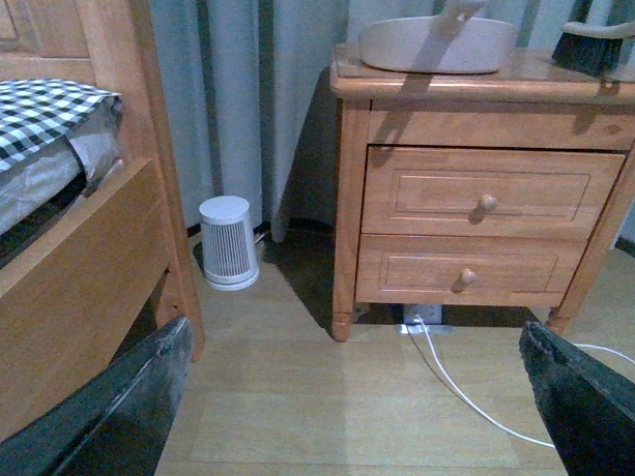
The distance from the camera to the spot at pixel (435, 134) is 62 cm.
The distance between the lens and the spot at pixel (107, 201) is 45 cm.
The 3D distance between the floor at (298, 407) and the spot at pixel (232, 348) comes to 20 cm.
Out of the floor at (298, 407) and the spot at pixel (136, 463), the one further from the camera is the floor at (298, 407).
